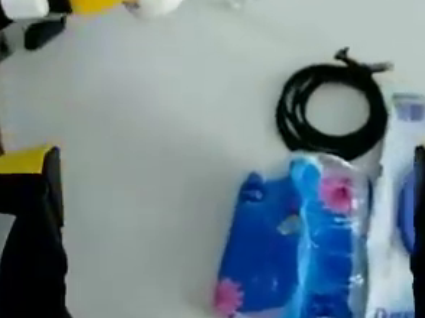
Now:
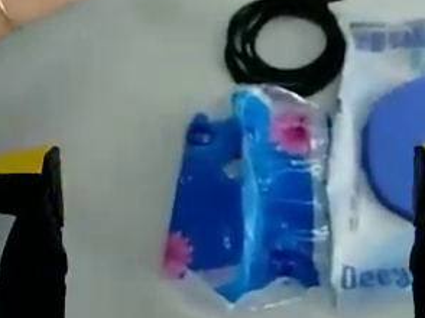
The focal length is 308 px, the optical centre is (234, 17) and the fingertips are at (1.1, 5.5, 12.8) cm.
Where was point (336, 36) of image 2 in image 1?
[378, 105]
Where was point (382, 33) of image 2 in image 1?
[421, 105]
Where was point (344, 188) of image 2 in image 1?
[381, 243]
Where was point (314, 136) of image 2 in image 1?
[355, 196]
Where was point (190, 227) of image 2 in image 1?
[240, 274]
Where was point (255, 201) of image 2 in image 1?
[307, 255]
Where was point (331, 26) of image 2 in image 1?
[375, 95]
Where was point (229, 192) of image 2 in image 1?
[279, 245]
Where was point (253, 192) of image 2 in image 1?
[307, 248]
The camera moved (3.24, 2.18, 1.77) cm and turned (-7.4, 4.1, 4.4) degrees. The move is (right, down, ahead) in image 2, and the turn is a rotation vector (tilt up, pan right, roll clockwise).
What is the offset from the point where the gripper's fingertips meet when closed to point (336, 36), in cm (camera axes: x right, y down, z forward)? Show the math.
Same point in image 1: (378, 105)
Lens distortion: too large to triangulate
Depth ≈ 24.9 cm
Right of the camera ≈ 8.6 cm
Down from the camera ≈ 1.6 cm
Offset = (right, down, depth) - fingertips = (8.6, 1.6, 24.9) - (1.1, 5.5, 12.8) = (7.5, -3.9, 12.1) cm
Is that point where the fingertips would close? no
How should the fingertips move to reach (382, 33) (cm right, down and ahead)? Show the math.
Same point in image 1: (421, 105)
Lens distortion: too large to triangulate
Depth ≈ 22.7 cm
Right of the camera ≈ 11.9 cm
Down from the camera ≈ 1.3 cm
Offset = (right, down, depth) - fingertips = (11.9, 1.3, 22.7) - (1.1, 5.5, 12.8) = (10.8, -4.2, 9.9) cm
Is that point where the fingertips would close? no
